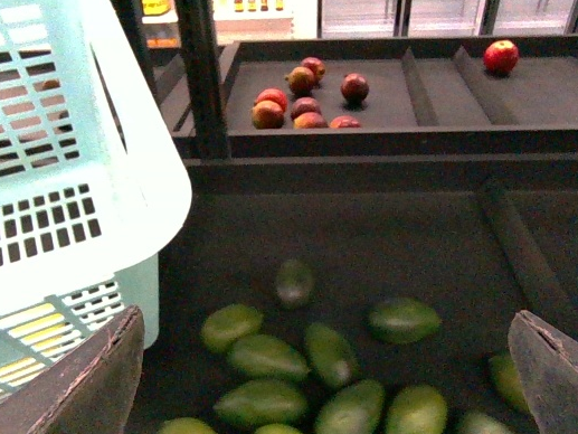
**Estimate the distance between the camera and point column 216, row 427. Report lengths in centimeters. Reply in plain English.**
The image puts point column 216, row 427 at a depth of 47.4cm.

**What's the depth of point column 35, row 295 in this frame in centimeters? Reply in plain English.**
From where the picture was taken, point column 35, row 295 is about 17.1cm away.

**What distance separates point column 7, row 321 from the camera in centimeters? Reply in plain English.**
The z-distance from the camera to point column 7, row 321 is 20.4cm.

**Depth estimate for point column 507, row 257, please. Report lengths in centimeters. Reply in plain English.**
Point column 507, row 257 has a depth from the camera of 71.8cm.

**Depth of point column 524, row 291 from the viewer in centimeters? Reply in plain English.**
Point column 524, row 291 is at a depth of 64.8cm.

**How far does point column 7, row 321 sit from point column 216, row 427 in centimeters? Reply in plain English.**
As the crow flies, point column 216, row 427 to point column 7, row 321 is 32.9cm.

